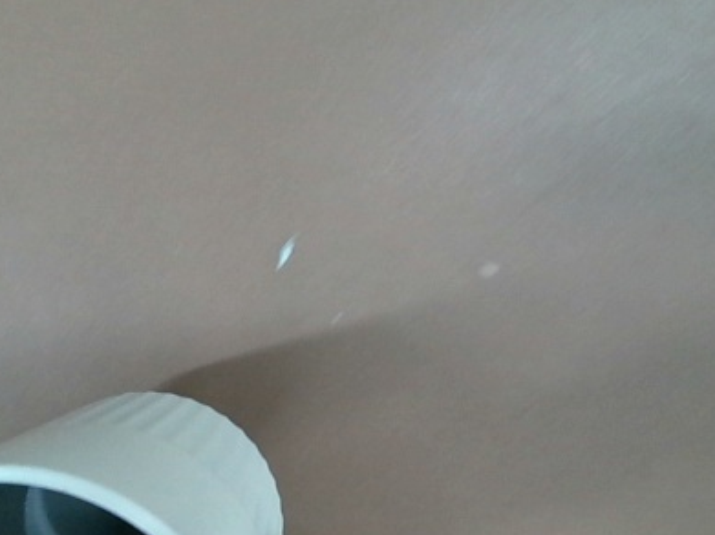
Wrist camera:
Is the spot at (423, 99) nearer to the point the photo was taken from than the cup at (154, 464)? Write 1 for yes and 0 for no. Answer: 0
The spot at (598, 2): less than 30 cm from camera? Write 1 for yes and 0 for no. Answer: 1
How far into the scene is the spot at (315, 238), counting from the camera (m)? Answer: About 0.228 m.
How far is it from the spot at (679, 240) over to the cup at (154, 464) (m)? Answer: About 0.178 m.
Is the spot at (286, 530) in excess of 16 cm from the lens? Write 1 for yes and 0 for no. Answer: 1
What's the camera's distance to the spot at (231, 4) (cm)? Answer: About 22.4 cm.
